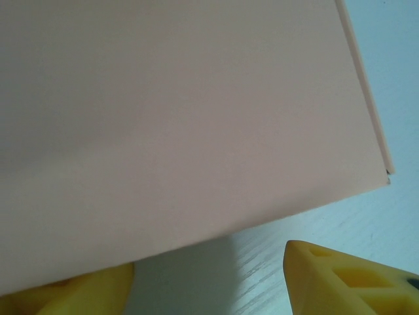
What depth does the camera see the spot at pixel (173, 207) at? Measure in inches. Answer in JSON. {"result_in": 2.5}
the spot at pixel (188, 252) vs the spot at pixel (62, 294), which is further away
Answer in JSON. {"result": "spot at pixel (188, 252)"}
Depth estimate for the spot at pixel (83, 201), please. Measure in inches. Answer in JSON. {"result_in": 2.4}
